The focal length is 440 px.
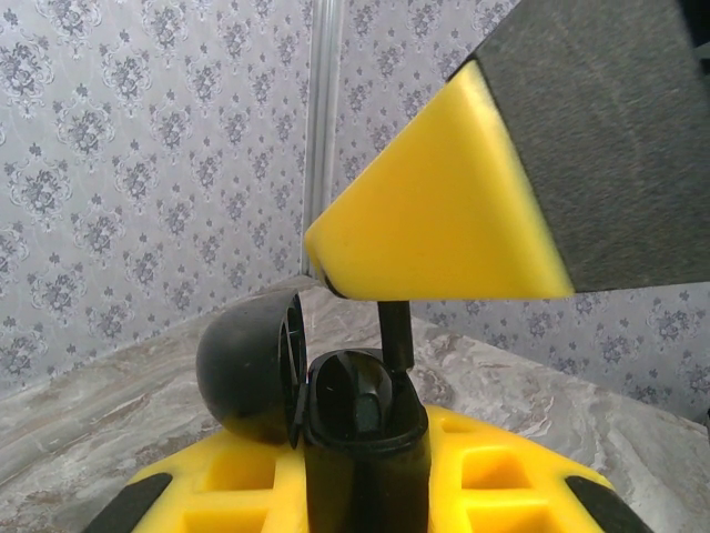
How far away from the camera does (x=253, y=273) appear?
835 mm

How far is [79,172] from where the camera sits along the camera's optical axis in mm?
529

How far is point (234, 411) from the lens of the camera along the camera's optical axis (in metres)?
0.063

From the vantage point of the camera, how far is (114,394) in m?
0.526

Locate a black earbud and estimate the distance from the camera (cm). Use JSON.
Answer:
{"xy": [395, 331], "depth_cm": 8.3}

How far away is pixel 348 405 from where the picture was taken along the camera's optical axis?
6.7cm

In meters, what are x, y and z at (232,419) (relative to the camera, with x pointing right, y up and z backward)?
(-0.019, -0.022, -0.063)

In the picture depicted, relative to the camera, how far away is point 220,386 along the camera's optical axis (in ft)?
0.208

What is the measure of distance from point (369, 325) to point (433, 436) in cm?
67.4

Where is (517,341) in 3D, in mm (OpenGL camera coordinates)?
(276, -130, -762)

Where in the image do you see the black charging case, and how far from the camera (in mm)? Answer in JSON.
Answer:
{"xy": [366, 444], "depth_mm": 61}

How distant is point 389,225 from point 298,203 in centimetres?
84.5

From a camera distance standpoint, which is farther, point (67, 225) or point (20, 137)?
point (67, 225)

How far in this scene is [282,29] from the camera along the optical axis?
734mm

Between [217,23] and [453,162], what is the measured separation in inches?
27.70

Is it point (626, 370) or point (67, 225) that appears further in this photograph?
point (626, 370)

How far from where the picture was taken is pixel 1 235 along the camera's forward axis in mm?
480

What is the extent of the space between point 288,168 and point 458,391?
1.692 ft

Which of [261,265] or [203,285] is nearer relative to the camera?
[203,285]
